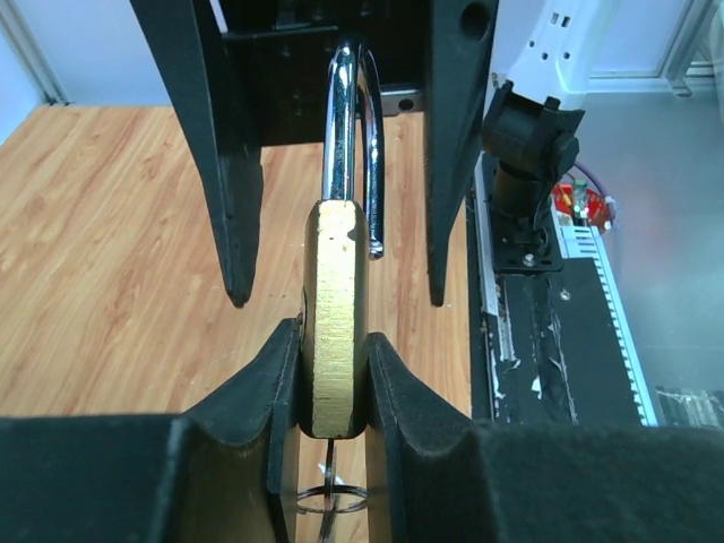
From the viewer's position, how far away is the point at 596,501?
0.105 feet

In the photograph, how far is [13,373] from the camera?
1.524 ft

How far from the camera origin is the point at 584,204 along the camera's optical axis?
1.896ft

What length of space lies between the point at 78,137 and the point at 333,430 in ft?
2.632

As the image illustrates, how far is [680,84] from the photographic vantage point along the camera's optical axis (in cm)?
73.2

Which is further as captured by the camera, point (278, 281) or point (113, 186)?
point (113, 186)

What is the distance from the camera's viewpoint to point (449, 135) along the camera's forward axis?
5.51 inches

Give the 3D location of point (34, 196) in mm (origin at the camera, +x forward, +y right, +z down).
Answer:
(642, -448, -103)

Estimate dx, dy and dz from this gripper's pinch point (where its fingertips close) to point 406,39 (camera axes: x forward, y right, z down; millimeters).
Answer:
(22, 24, -101)

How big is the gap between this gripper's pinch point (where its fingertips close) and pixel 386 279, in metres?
0.374

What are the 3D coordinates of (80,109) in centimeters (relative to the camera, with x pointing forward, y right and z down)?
(78.4, -46.6, -26.9)

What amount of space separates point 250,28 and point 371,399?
134 millimetres

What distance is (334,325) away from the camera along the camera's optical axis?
101 mm

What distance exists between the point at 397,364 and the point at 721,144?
2.364 ft

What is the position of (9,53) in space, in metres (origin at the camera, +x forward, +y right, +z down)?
(0.762, -0.574, -0.355)

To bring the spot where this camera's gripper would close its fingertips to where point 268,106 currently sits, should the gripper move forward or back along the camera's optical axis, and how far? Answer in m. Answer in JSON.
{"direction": "forward", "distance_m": 0.038}

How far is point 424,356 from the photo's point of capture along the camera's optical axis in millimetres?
460

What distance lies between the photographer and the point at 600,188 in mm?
586

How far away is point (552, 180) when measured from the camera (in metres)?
0.496

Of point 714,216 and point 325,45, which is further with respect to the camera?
point 714,216

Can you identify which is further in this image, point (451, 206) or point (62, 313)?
point (62, 313)

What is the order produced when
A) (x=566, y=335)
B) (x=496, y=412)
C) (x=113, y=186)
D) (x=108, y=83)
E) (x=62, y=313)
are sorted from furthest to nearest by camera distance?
(x=108, y=83) > (x=113, y=186) > (x=62, y=313) > (x=566, y=335) > (x=496, y=412)

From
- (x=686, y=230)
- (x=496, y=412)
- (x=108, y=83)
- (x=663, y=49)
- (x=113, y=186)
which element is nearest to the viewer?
(x=496, y=412)

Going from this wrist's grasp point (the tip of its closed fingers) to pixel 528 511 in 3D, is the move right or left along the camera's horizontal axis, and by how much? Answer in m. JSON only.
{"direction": "right", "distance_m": 0.019}

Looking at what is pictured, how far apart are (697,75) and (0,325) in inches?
38.51

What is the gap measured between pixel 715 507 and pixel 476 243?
0.537 metres

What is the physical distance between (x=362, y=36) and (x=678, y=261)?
0.488 m
